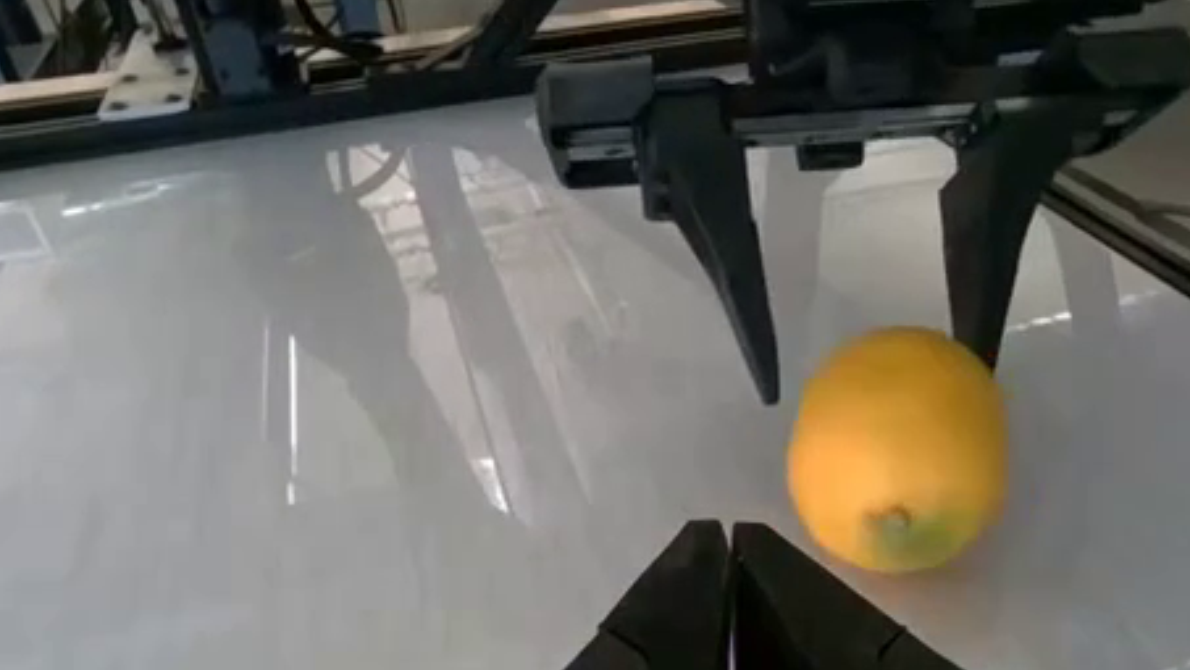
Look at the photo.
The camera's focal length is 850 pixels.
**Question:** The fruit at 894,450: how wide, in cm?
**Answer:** 5.3 cm

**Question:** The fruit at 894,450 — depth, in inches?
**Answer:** 7.8 in

